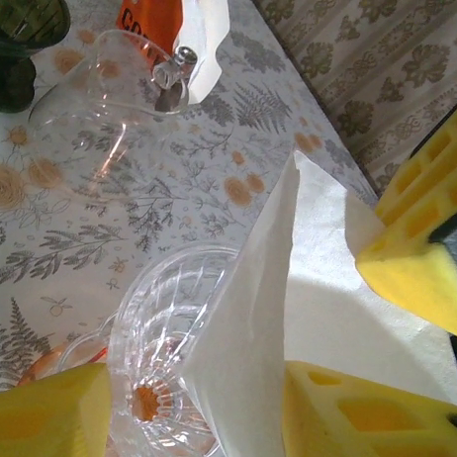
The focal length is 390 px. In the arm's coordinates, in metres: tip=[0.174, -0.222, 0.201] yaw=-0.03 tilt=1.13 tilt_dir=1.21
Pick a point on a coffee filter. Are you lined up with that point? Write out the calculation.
Coffee filter: at (255, 317)
Going straight down, the gripper lands at: (15, 443)
Error right in the image ≈ 0.009 m
Error up in the image ≈ 0.013 m
Image right, in the arm's axes = (cos(yaw), sin(yaw)) = (cos(-0.03), sin(-0.03)) = (1.000, -0.030)
Image up, in the arm's axes = (-sin(yaw), cos(yaw)) = (0.030, 1.000)
Move = error right × image right + error up × image up = 0.009 × (1.000, -0.030) + 0.013 × (0.030, 1.000) = (0.009, 0.013) m
Goal = tip + move = (0.174, -0.222) + (0.009, 0.013) = (0.183, -0.209) m
Length of the move = √(0.009² + 0.013²) = 0.016 m
Lined up (within 0.02 m)? 0.016 < 0.02, so yes
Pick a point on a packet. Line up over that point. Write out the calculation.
Packet: at (164, 24)
Going straight down, the gripper lands at: (15, 443)
Error right in the image ≈ 0.045 m
Error up in the image ≈ 0.388 m
Image right, in the arm's axes = (cos(yaw), sin(yaw)) = (cos(-0.03), sin(-0.03)) = (1.000, -0.030)
Image up, in the arm's axes = (-sin(yaw), cos(yaw)) = (0.030, 1.000)
Move = error right × image right + error up × image up = 0.045 × (1.000, -0.030) + 0.388 × (0.030, 1.000) = (0.057, 0.387) m
Goal = tip + move = (0.174, -0.222) + (0.057, 0.387) = (0.231, 0.165) m
Length of the move = √(0.057² + 0.387²) = 0.391 m
Lined up already (within 0.02 m)? 0.391 ≥ 0.02, so no
